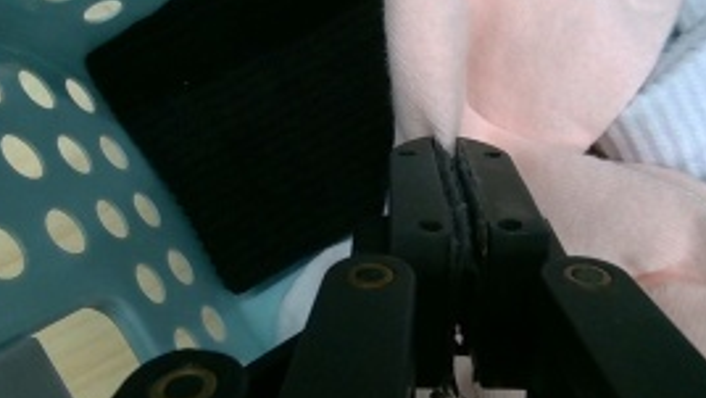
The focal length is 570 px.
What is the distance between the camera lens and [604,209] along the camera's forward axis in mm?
90

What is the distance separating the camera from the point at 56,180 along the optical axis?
0.359 feet

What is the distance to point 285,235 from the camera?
0.15 m

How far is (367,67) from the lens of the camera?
142 millimetres

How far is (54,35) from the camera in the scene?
0.13 m

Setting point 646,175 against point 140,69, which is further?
point 140,69

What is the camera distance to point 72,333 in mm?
163

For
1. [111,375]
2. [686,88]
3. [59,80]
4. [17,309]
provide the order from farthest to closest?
[111,375], [59,80], [686,88], [17,309]

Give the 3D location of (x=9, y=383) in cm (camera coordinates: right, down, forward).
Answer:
(-4.5, 2.4, 8.0)

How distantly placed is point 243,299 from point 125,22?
0.07 m

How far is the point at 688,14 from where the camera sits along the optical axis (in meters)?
0.14

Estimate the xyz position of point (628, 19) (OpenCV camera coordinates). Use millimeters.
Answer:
(47, -30, 92)

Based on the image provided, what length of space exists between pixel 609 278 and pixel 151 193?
0.349 ft

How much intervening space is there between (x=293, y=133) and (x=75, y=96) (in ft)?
0.16

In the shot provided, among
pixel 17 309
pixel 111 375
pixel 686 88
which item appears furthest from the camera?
pixel 111 375

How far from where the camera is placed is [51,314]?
9.2 centimetres

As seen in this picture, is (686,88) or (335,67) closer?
(686,88)

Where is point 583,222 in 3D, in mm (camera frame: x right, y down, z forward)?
(37, 4, 91)

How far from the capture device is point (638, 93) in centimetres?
10.9

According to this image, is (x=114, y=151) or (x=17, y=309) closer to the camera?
(x=17, y=309)

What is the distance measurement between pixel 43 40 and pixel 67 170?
0.03 metres

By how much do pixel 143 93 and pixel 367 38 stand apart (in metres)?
0.06
